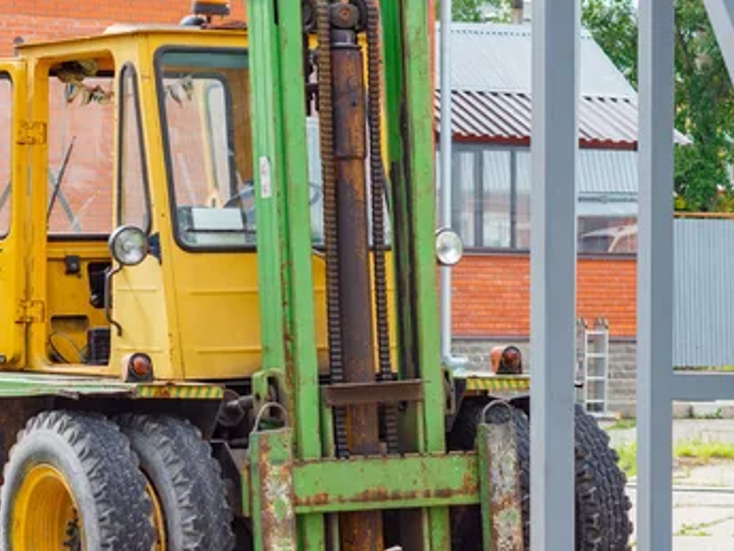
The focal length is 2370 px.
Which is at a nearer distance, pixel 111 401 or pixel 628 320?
pixel 111 401

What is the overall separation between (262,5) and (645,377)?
4.02m

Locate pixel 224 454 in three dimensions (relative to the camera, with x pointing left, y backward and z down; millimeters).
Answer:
(564, -9376, 707)

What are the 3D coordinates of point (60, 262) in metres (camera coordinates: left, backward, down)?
(1.35, -10.44, -0.06)

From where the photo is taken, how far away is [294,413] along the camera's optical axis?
9.09 meters

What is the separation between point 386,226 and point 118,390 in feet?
4.24

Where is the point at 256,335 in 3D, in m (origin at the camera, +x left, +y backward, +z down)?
(0.44, -9.53, 0.24)

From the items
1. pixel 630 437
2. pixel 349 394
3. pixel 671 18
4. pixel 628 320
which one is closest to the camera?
pixel 671 18

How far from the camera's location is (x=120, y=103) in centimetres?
965

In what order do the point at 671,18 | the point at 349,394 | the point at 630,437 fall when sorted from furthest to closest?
the point at 630,437, the point at 349,394, the point at 671,18

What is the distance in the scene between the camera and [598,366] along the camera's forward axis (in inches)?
1045

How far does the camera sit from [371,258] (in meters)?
9.41

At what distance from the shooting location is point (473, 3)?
54.8 metres

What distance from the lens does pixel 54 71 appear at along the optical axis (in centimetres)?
1041

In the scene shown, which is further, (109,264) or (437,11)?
(437,11)

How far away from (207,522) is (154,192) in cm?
144

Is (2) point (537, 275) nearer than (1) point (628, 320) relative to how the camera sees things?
Yes

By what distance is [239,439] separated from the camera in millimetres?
9557

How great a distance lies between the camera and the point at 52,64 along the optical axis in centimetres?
1033

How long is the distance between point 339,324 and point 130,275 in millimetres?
948

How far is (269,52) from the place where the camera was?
921 centimetres

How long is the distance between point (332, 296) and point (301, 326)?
0.70 feet

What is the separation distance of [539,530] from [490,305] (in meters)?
21.8
